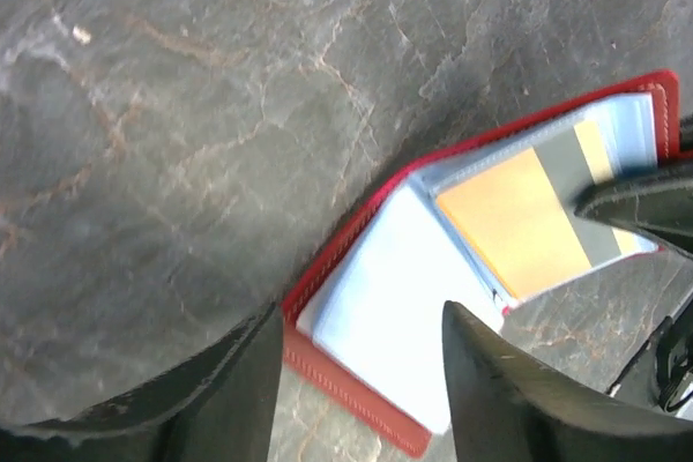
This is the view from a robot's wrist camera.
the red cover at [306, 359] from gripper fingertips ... 3.2 centimetres
